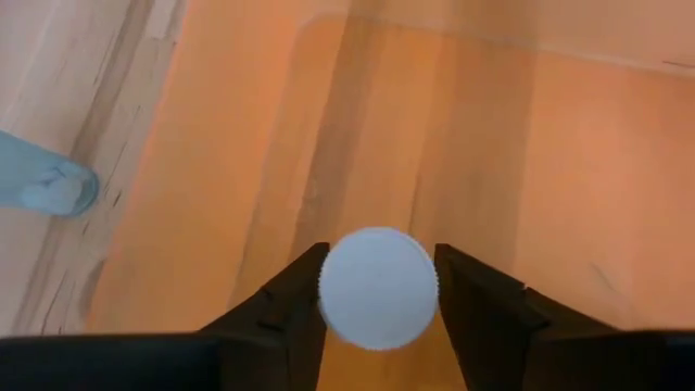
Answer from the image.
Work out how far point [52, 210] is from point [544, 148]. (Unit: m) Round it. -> Around 0.20 m
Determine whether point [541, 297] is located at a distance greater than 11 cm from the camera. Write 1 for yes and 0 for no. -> 0
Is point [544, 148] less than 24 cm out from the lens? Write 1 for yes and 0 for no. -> 1
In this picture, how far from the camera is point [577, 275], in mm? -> Around 140 mm
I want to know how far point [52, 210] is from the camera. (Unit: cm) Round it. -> Around 13 cm
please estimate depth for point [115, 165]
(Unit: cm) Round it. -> Around 14 cm
